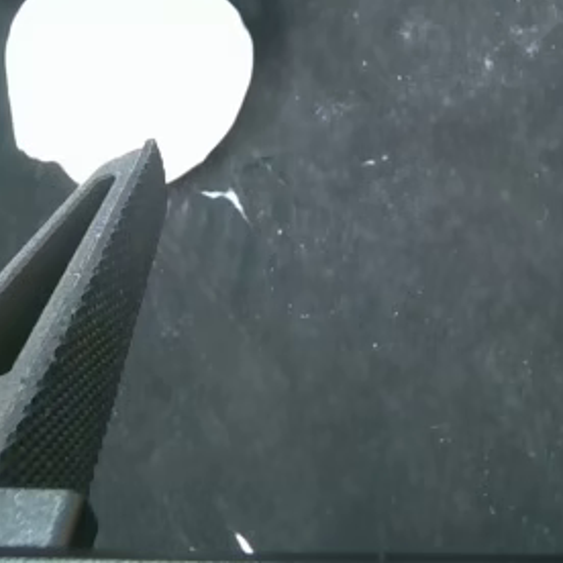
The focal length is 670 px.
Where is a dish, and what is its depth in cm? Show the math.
Location: (131, 62)
Endpoints: (7, 68), (251, 63)
Span in pixels = √((251 − 7)² + (68 − 63)²) = 244 px
True span ≈ 10.5 cm
Depth = focal length × true span / span in pixels = 670 × 10.5 / 244 = 28.8 cm
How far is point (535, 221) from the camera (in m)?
0.23
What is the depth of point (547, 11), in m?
0.26
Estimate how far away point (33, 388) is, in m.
0.08
